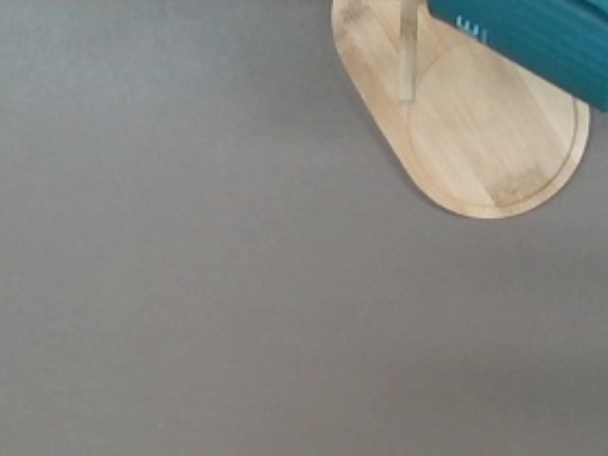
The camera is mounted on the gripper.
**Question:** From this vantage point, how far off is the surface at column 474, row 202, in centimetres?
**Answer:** About 60 centimetres.

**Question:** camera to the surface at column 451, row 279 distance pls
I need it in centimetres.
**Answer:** Approximately 62 centimetres.

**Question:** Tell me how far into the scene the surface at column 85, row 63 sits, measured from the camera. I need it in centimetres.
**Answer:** 61 centimetres or so.

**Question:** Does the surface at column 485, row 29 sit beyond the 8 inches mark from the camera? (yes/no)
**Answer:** Yes.

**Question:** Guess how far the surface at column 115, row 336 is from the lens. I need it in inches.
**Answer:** The surface at column 115, row 336 sits about 25 inches away.

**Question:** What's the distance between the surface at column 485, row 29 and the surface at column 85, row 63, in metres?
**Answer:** I get 0.33 metres.

